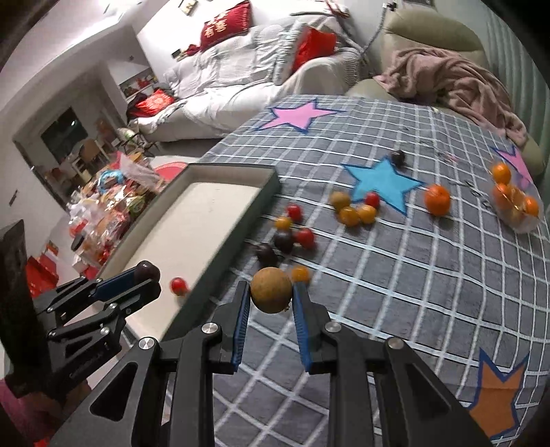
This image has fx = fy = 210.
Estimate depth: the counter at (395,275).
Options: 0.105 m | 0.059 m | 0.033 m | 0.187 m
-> 0.187 m
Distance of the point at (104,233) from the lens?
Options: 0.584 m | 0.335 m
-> 0.584 m
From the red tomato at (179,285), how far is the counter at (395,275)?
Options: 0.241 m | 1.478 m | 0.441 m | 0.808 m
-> 0.241 m
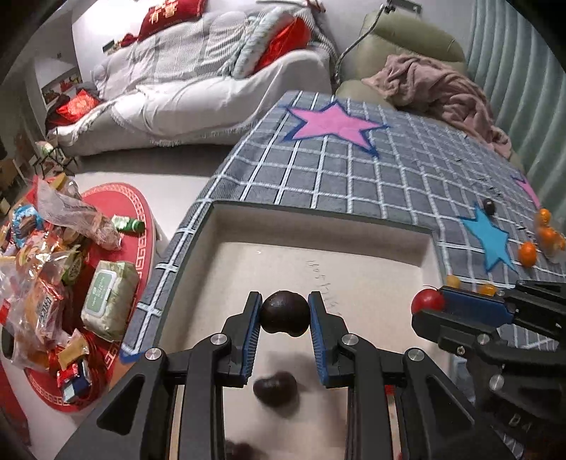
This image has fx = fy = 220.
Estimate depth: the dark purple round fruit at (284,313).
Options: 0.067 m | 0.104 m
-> 0.104 m
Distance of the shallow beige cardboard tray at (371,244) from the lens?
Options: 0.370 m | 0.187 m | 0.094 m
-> 0.187 m
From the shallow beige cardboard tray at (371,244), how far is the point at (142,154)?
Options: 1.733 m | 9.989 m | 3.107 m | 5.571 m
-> 1.733 m
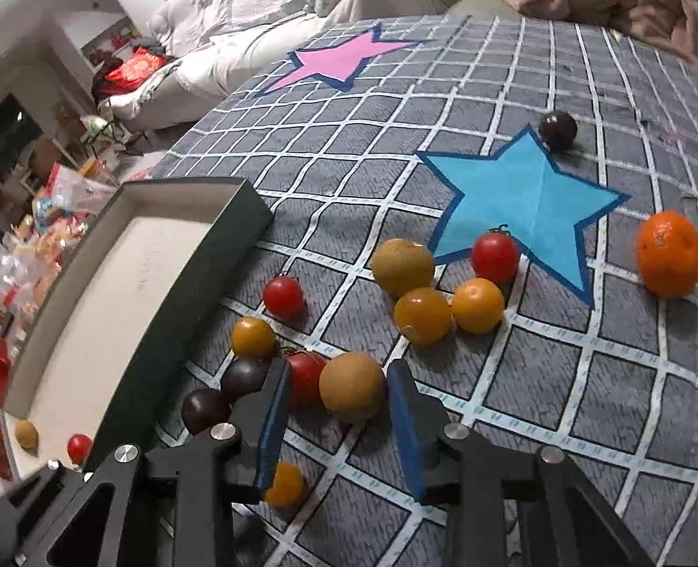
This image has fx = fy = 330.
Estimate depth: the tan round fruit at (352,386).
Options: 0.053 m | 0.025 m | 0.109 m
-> 0.109 m
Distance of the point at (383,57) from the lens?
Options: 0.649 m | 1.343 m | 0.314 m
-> 0.314 m
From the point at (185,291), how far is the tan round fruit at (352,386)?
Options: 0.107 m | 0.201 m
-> 0.107 m
